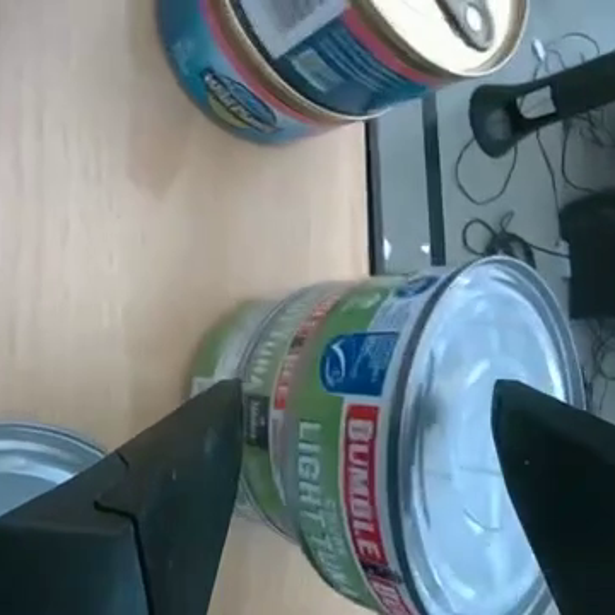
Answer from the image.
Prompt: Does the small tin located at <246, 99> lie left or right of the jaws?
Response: left

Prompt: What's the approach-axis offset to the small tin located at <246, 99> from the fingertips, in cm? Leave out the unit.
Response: 8.7

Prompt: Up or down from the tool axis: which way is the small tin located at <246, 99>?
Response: up

